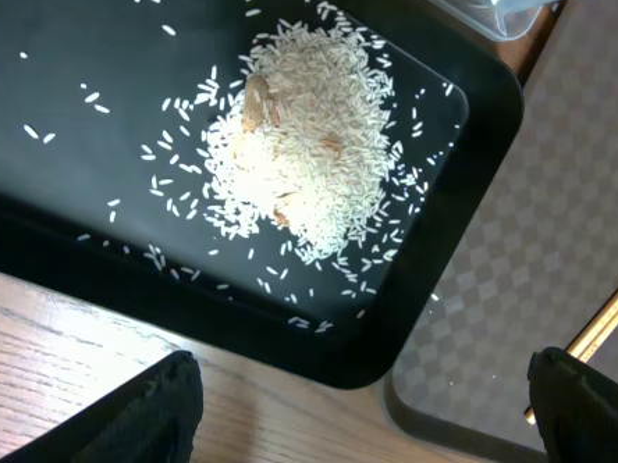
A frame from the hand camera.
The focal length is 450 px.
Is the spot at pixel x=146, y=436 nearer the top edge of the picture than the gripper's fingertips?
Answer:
No
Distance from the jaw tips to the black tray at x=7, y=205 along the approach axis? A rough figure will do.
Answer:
About 12 cm
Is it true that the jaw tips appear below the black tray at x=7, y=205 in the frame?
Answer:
Yes
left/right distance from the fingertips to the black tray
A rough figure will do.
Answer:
Left by 17 cm
